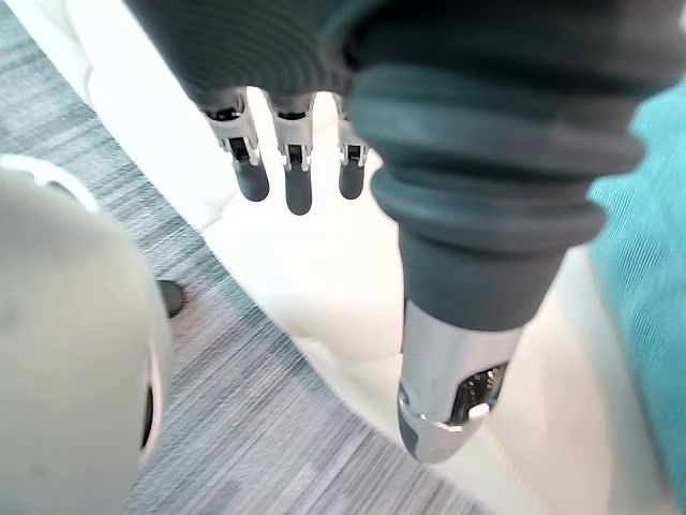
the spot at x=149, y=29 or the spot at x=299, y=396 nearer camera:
the spot at x=149, y=29
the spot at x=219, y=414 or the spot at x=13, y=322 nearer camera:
the spot at x=13, y=322
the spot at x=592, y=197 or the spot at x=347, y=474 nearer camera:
the spot at x=592, y=197
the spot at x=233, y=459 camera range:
21.1 inches
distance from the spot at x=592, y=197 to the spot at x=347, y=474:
24.0 inches
